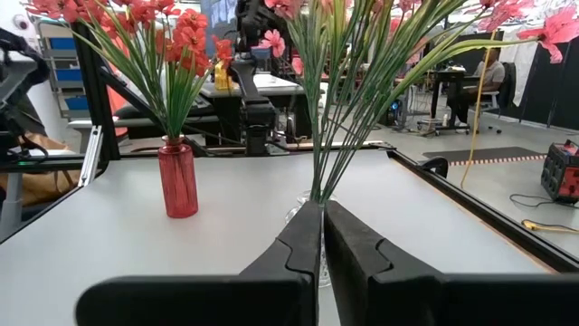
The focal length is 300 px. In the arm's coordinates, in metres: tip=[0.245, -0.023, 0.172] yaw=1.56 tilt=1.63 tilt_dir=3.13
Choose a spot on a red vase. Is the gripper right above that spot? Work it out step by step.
Red vase: at (175, 153)
Going straight down, the gripper lands: below the picture
Error right in the picture ≈ -0.197 m
Error up in the picture ≈ 0.356 m
Picture right, in the arm's axes = (cos(yaw), sin(yaw)) = (cos(1.56), sin(1.56)) = (0.011, 1.000)
Picture up, in the arm's axes = (-sin(yaw), cos(yaw)) = (-1.000, 0.011)
Move = error right × picture right + error up × picture up = -0.197 × (0.011, 1.000) + 0.356 × (-1.000, 0.011) = (-0.358, -0.193) m
Goal = tip + move = (0.245, -0.023) + (-0.358, -0.193) = (-0.113, -0.216) m
Distance to move = √((-0.358)² + (-0.193)²) = 0.407 m
Lined up (within 0.02 m)? 0.407 ≥ 0.02, so no
